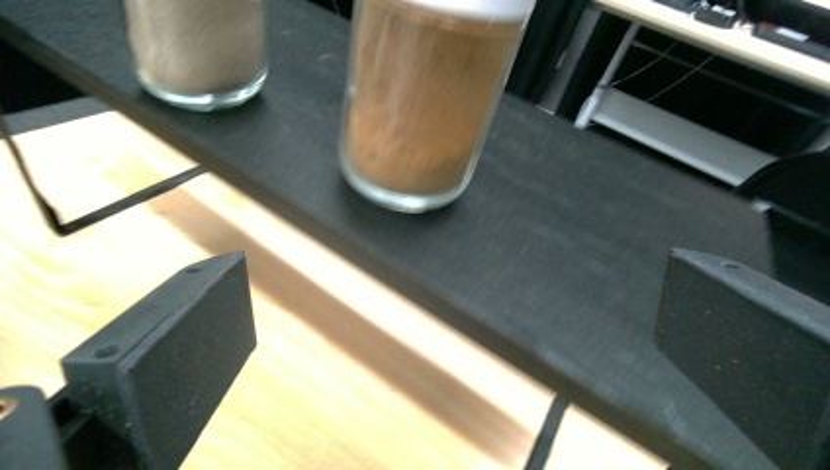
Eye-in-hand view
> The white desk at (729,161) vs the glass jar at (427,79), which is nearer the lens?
The glass jar, it seems.
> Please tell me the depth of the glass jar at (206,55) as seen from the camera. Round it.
The depth is 0.19 m.
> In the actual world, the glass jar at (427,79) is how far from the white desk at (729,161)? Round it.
I'd say 1.82 m.
